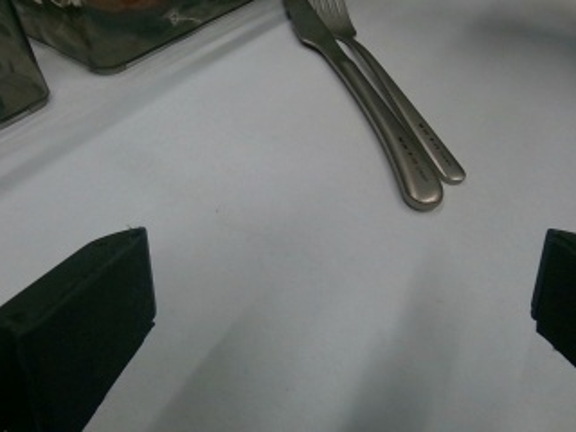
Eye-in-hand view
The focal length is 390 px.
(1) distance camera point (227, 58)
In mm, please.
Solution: Approximately 226 mm
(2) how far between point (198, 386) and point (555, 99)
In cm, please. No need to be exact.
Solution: Approximately 26 cm
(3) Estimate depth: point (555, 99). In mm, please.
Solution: Approximately 235 mm
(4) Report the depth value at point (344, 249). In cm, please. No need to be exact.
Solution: Approximately 15 cm
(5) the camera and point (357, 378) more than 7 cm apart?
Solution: Yes
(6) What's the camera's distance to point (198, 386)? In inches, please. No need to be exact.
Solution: Approximately 5 in
